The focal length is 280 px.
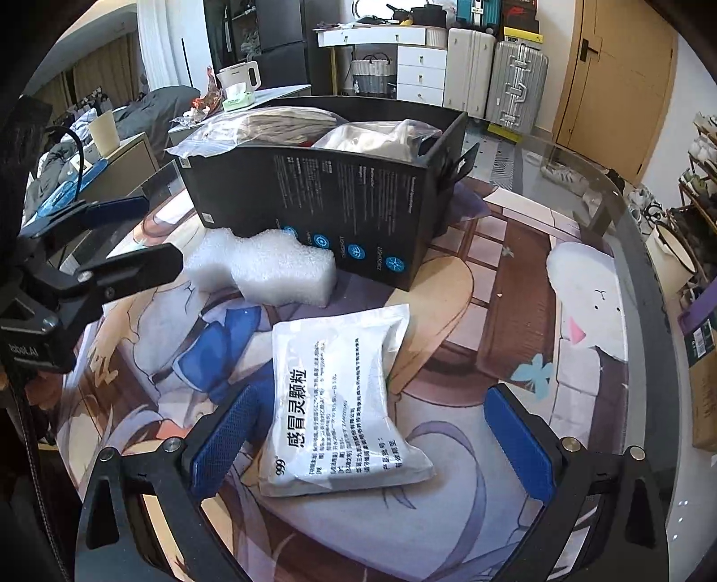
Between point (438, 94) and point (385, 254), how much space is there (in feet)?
6.60

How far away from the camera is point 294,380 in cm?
11.7

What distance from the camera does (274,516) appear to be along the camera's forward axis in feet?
0.28

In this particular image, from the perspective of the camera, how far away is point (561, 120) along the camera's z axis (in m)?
1.40

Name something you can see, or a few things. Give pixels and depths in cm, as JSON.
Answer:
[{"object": "white pouch", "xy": [340, 399], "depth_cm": 10.8}]

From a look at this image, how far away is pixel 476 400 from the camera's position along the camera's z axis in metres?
0.12

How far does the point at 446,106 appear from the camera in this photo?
1.48 meters

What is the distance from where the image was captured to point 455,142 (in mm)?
136

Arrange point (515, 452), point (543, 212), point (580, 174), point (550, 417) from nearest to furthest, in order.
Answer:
point (515, 452), point (550, 417), point (543, 212), point (580, 174)

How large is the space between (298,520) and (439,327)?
4.47 inches

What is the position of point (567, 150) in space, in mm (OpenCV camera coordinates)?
(1622, -1327, 1549)

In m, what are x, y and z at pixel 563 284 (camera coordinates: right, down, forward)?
(0.132, -0.018, 0.156)

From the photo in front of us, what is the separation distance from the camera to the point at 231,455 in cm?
7.8

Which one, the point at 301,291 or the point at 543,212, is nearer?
the point at 301,291

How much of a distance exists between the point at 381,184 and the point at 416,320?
0.231 ft

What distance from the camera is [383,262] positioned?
0.14 m

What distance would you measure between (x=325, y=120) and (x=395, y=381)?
0.18 m

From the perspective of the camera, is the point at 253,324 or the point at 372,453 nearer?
the point at 372,453
